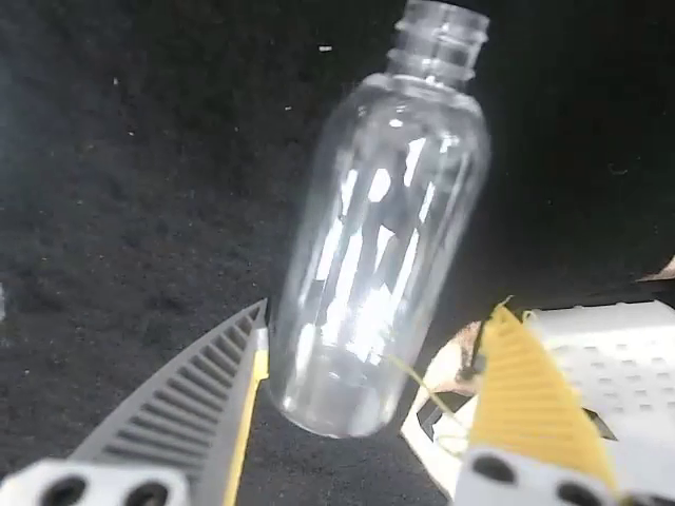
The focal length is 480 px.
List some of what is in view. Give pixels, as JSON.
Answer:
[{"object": "bottle", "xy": [380, 244]}]

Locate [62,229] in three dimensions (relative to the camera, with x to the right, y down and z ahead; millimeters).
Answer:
(-82, -5, 152)

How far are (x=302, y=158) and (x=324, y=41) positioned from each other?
0.033 meters

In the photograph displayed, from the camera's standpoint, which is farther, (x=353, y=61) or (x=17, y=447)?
(x=17, y=447)

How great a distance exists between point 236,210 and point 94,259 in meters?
0.050

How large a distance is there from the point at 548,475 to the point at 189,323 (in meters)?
0.127

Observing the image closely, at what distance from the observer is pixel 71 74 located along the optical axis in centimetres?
13.1

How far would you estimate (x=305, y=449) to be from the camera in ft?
0.655

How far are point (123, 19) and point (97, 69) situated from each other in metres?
0.015

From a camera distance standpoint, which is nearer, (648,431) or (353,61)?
(353,61)

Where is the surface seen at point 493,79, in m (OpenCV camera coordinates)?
(0.048, -0.047, 0.137)

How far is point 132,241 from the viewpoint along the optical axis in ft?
0.508

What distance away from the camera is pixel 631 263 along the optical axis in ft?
0.547

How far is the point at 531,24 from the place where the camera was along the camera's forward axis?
0.131 m

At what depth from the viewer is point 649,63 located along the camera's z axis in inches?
5.37

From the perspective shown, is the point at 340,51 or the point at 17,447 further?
the point at 17,447

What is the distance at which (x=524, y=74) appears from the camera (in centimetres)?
13.6

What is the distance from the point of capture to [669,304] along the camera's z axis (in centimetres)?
17.5
